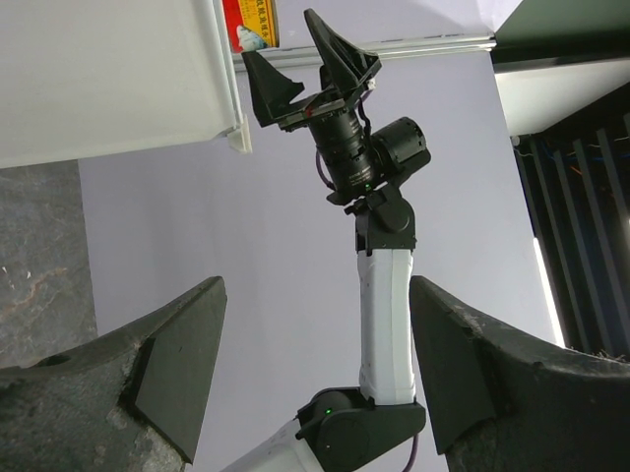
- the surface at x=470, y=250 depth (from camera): 83.0 cm.
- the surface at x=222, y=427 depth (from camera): 71.2 cm.
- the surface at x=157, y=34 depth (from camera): 20.4 cm.
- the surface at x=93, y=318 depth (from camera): 67.0 cm.
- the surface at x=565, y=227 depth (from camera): 211.1 cm.
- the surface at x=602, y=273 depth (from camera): 198.1 cm.
